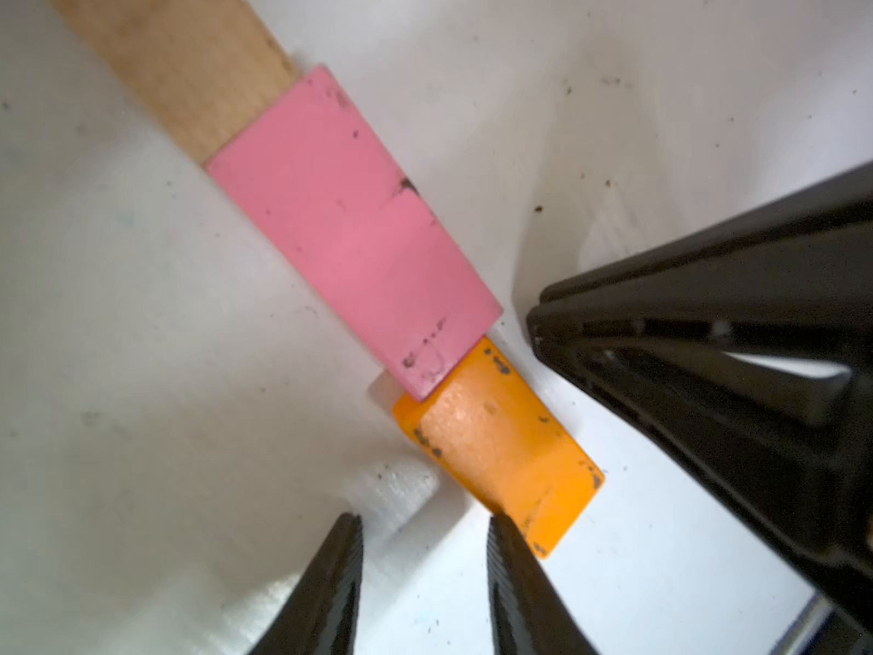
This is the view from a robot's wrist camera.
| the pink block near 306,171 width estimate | 0.03 m. |
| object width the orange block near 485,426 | 0.03 m. |
